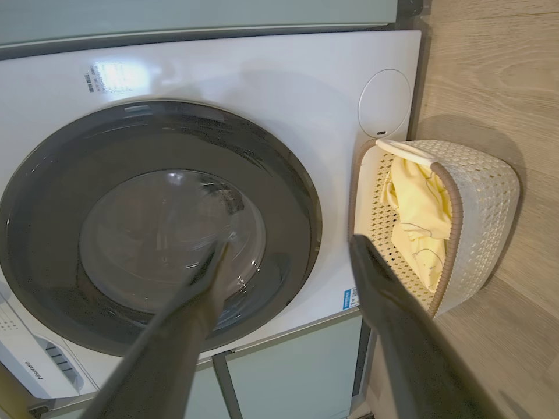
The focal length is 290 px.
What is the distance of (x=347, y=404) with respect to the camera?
0.955 metres

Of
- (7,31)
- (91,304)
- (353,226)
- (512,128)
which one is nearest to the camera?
(7,31)

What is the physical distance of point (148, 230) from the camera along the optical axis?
0.466m

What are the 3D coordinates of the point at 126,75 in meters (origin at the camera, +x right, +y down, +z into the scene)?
(-0.186, -0.163, 0.346)

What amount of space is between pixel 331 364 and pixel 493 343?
45.7cm

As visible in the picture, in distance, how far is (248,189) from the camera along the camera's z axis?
44.6 cm

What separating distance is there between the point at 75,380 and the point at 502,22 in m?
0.939

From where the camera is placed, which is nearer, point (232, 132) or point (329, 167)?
point (232, 132)

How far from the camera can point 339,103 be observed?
1.485 ft

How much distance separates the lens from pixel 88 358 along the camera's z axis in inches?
20.48

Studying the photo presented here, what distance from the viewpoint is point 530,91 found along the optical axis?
0.340 meters

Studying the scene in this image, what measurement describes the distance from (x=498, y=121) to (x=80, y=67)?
549 millimetres

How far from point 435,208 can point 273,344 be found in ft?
1.628

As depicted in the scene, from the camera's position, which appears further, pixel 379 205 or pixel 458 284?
pixel 379 205

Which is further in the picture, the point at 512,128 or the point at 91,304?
the point at 91,304

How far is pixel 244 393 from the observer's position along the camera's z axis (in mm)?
724

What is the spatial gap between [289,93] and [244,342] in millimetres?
537

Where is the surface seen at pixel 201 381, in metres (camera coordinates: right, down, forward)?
(-0.180, 0.399, 0.657)

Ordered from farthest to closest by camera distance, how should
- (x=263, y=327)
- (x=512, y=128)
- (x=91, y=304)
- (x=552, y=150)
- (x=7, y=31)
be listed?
(x=263, y=327) → (x=91, y=304) → (x=512, y=128) → (x=552, y=150) → (x=7, y=31)

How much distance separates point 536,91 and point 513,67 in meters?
0.047

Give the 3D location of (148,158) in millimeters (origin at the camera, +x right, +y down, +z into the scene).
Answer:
(-174, -67, 380)

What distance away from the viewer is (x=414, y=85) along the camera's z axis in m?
0.500

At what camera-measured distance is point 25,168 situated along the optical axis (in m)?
0.345
